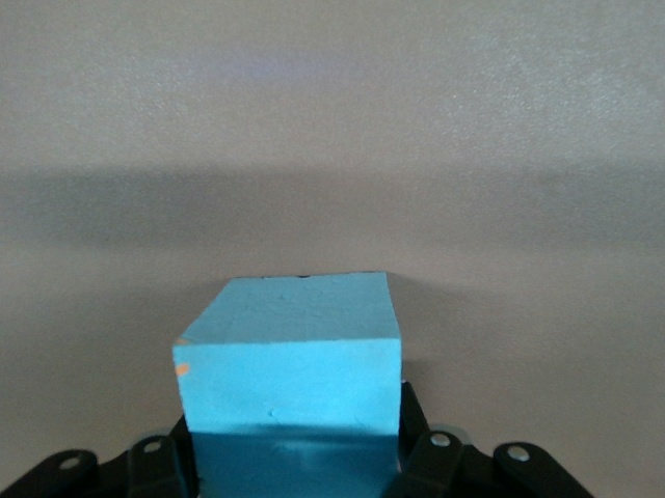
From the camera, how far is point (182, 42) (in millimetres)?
143

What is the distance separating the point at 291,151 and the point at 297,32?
41mm

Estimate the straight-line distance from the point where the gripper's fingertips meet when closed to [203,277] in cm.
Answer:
6.5

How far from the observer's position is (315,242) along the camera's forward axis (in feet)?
0.519

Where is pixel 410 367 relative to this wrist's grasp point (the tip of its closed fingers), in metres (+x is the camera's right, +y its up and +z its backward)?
(0.043, 0.010, -0.005)

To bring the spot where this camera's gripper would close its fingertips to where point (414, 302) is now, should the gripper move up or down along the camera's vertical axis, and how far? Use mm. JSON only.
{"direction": "up", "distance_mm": 39}

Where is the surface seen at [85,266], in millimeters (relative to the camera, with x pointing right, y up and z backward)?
(-104, -6, -166)

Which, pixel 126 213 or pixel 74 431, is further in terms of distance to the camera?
pixel 74 431

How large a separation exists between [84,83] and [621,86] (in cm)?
19.3

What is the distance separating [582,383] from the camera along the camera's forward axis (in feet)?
0.546

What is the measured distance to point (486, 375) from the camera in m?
0.168

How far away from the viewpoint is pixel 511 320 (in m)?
0.161

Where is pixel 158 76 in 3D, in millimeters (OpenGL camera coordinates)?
(-65, 64, -146)

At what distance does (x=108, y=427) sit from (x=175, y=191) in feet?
0.385

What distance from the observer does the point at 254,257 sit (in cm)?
16.1

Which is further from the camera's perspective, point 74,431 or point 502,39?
point 74,431

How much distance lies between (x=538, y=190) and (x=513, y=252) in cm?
2.5

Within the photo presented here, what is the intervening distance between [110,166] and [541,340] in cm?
18.5

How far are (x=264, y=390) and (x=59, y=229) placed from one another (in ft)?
0.388

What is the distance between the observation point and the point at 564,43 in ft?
0.446

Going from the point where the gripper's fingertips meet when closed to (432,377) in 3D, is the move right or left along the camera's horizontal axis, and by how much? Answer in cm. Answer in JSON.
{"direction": "right", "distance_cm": 5.2}

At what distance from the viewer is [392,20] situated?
13.8 centimetres

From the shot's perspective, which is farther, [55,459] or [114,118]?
[114,118]

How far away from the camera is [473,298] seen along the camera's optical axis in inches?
6.30

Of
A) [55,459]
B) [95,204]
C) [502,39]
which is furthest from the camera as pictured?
[95,204]

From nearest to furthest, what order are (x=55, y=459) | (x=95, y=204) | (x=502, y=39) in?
(x=55, y=459) → (x=502, y=39) → (x=95, y=204)

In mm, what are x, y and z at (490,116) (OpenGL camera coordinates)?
(56, 48, -143)
